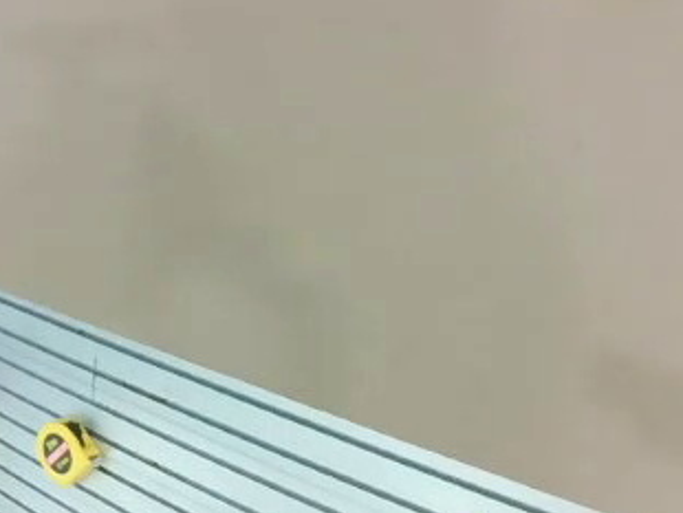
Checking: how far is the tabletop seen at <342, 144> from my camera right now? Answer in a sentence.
The tabletop seen at <342, 144> appears at a camera distance of 38.0 centimetres.
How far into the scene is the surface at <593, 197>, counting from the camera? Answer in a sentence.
Looking through the camera, the surface at <593, 197> is about 32.7 centimetres away.
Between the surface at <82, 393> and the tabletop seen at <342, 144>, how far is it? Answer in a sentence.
The tabletop seen at <342, 144> and the surface at <82, 393> are 41.8 centimetres apart.
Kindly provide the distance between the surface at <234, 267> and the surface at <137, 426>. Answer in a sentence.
Taking depth into account, the surface at <234, 267> and the surface at <137, 426> are 29.6 centimetres apart.
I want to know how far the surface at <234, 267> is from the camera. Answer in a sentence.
The surface at <234, 267> lies at roughly 41.8 centimetres from the camera.
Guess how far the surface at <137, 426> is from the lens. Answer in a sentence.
The distance between the camera and the surface at <137, 426> comes out to 65.3 centimetres.
